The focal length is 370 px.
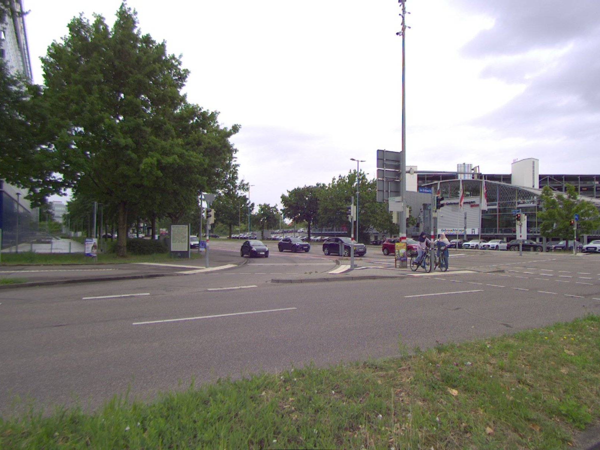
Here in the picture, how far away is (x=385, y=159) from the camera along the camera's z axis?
21093mm

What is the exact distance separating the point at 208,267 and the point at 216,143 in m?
10.1

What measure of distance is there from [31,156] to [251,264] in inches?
545

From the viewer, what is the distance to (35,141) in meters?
21.7

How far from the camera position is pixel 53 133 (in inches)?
806

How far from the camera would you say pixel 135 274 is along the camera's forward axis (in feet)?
46.0

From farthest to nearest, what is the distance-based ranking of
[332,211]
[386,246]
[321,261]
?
[332,211], [386,246], [321,261]

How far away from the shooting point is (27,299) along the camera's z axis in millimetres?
8108

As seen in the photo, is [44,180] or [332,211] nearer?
[44,180]

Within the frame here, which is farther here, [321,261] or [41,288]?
[321,261]

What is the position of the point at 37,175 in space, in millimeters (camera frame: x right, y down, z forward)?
(-17077, -3091, 24125)

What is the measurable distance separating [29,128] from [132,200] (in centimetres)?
675

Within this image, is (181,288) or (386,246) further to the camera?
(386,246)

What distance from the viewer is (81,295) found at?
28.3ft

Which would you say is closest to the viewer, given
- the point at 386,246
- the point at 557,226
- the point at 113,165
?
the point at 113,165

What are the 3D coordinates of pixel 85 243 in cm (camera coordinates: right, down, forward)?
(-1078, 91, 1855)

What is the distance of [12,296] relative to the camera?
27.8 feet

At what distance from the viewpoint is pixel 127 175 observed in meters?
22.2

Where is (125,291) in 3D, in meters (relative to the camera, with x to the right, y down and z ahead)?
(-4.37, 1.59, 9.25)

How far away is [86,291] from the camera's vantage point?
922 cm

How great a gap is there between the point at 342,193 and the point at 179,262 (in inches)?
1755

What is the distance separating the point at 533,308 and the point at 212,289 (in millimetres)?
7329

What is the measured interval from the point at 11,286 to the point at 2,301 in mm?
3055
